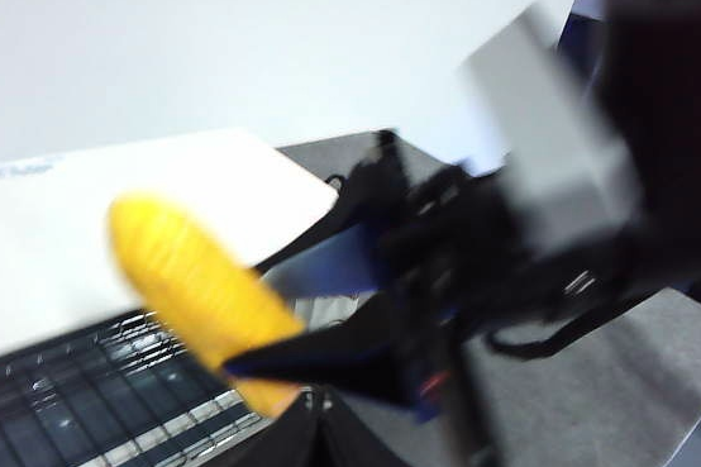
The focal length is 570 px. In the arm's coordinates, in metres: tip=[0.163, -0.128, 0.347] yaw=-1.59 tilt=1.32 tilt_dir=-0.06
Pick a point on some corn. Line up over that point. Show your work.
Corn: at (203, 295)
Spot straight below the gripper: below the picture
Gap right in the picture ≈ -0.040 m
Gap up in the picture ≈ 0.101 m
Picture right, in the arm's axes = (cos(yaw), sin(yaw)) = (cos(-1.59), sin(-1.59)) = (-0.019, -1.000)
Picture up, in the arm's axes = (-sin(yaw), cos(yaw)) = (1.000, -0.019)
Move = gap right * picture right + gap up * picture up = -0.040 * (-0.019, -1.000) + 0.101 * (1.000, -0.019) = (0.102, 0.038) m
New position = tip + move = (0.163, -0.128) + (0.102, 0.038) = (0.265, -0.090) m
Distance to move = sqrt(0.102^2 + 0.038^2) = 0.109 m
Already lined up (within 0.02 m)? 0.109 >= 0.02, so no
